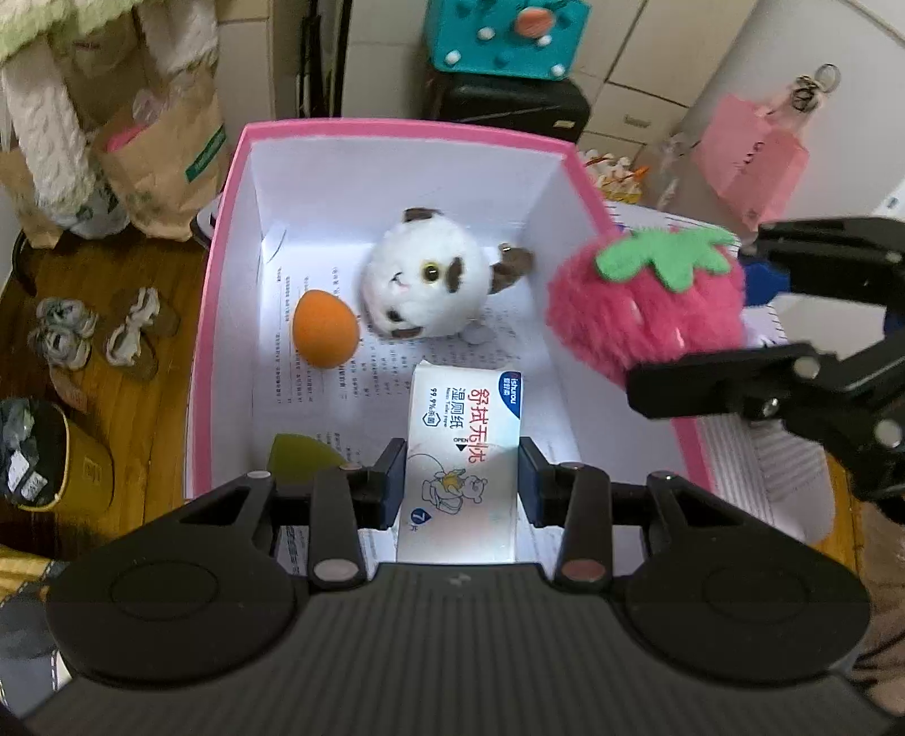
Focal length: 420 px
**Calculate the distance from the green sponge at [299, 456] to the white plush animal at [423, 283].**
0.111 m

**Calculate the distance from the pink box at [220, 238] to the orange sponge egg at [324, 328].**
0.087 m

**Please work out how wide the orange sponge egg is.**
0.043 m

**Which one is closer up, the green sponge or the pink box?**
the pink box

